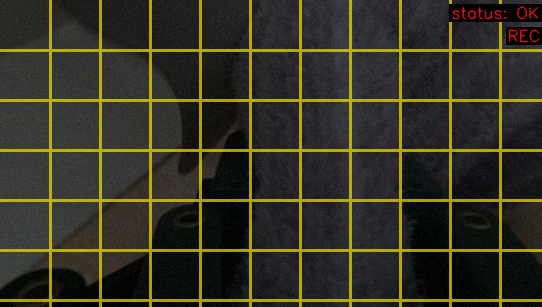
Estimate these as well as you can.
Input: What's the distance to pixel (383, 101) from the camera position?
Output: 8.0 centimeters.
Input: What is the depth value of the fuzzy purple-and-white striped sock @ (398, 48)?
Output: 9.1 centimeters.
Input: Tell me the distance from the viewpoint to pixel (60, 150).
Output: 14.2 centimeters.
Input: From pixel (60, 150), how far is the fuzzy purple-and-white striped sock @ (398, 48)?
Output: 12.1 centimeters.
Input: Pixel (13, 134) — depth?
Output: 14.2 centimeters.
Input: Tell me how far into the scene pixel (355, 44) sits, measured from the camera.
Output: 8.1 centimeters.
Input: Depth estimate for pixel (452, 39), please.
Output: 9.3 centimeters.
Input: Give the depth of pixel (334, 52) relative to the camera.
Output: 7.9 centimeters.
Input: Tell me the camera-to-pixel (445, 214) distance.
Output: 7.3 centimeters.
